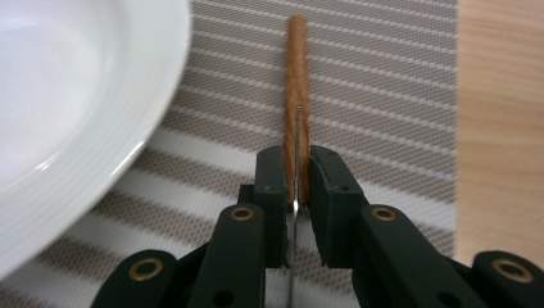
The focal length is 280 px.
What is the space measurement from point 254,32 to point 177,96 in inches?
2.29

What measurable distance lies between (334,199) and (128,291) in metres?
0.049

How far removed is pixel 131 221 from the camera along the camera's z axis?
0.113 meters

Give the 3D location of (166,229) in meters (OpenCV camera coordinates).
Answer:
(-0.042, 0.030, 0.112)

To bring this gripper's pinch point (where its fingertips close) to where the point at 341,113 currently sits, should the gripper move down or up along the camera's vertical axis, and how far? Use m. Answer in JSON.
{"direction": "up", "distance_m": 0.026}

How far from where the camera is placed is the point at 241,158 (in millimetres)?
125

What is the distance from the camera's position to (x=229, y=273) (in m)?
0.052

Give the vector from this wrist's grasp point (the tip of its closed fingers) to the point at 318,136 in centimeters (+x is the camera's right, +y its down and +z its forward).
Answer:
(1.3, -1.4, 1.8)

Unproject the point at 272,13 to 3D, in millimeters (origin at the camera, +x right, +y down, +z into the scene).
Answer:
(1, -83, 165)

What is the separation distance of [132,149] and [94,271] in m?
0.054

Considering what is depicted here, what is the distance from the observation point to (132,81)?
0.110m

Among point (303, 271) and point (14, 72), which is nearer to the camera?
point (303, 271)

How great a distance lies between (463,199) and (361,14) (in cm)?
11.6

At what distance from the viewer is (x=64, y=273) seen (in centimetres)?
10.5

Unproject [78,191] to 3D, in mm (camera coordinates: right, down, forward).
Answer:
(-60, 12, 86)

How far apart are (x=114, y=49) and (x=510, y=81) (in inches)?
7.89

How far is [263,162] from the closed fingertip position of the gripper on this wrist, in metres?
0.026

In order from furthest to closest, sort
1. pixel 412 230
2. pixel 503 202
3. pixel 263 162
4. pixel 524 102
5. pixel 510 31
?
pixel 510 31 → pixel 524 102 → pixel 503 202 → pixel 263 162 → pixel 412 230

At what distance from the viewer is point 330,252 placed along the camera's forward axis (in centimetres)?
7.5

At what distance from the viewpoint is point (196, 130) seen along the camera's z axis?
0.430 ft

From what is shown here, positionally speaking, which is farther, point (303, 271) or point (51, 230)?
point (303, 271)

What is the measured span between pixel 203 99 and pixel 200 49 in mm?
34

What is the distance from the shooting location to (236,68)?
0.147 metres

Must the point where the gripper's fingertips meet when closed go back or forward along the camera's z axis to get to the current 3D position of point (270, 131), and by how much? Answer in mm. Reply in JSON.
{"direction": "forward", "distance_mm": 19}

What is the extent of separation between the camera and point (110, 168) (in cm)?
8.8

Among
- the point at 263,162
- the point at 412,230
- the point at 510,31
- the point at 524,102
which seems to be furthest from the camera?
the point at 510,31

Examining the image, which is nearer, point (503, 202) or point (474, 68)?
point (503, 202)
